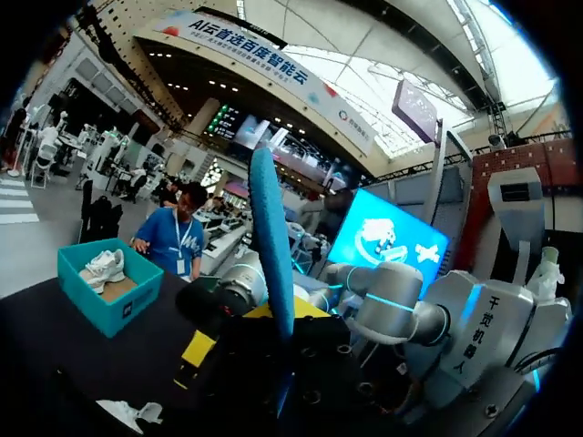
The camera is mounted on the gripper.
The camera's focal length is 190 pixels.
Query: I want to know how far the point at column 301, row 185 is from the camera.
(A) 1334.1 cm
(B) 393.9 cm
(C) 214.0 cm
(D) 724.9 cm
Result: D
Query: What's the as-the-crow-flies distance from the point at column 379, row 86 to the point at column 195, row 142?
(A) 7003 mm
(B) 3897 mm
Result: A
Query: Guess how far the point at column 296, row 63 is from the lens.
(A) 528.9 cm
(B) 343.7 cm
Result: A
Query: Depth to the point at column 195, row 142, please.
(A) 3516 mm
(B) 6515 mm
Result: B
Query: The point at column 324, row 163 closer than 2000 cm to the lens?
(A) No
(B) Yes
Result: B
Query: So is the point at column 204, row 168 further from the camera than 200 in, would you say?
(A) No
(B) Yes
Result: B
